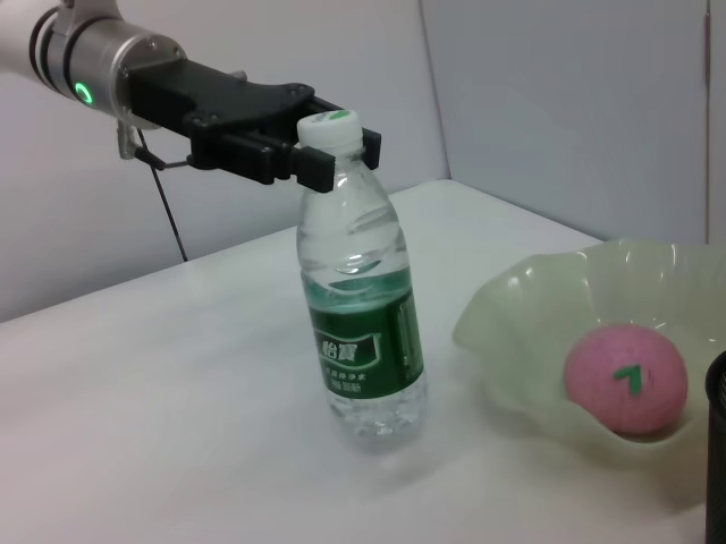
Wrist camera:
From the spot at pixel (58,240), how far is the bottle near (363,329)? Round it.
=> 21 inches.
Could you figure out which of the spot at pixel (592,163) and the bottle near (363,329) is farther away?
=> The spot at pixel (592,163).
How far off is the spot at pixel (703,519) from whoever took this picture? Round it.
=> 14 inches.
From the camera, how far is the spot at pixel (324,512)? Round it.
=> 16 inches.
